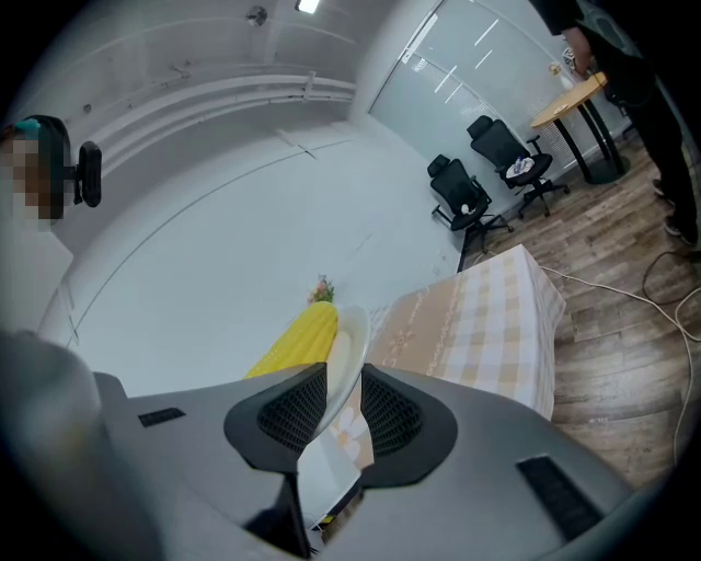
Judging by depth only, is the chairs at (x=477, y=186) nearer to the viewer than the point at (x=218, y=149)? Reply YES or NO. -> NO
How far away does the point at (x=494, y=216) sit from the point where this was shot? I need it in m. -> 1.549 m
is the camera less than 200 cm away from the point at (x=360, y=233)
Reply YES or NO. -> YES
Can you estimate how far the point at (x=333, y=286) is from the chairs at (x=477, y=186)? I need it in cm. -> 200.8 cm
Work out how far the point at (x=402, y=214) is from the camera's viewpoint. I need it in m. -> 1.594 m
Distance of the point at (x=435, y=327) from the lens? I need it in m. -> 0.412 m
